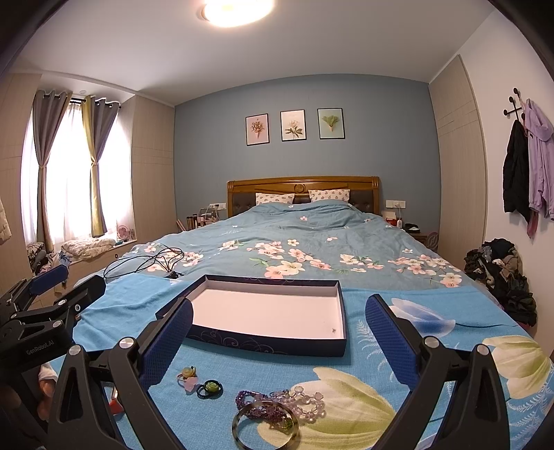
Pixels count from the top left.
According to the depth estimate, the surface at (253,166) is 249 centimetres from the camera.
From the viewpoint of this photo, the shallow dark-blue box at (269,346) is 26 centimetres away.
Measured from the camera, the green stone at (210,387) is 19 centimetres away.
